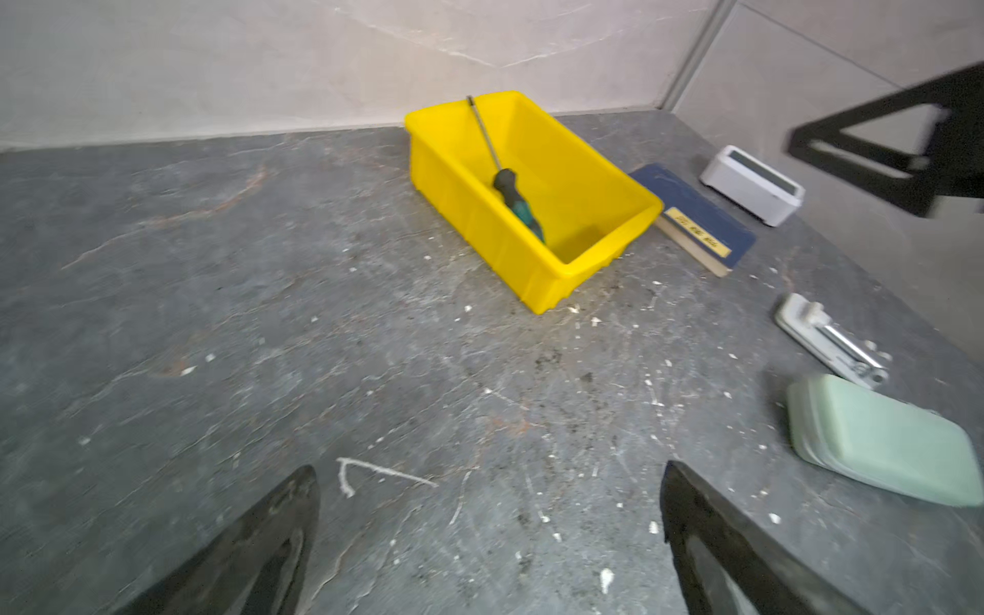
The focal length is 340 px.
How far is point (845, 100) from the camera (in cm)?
55.4
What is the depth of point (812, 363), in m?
0.391
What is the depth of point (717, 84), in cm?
69.1
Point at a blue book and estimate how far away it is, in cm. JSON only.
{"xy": [698, 225], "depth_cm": 48.4}
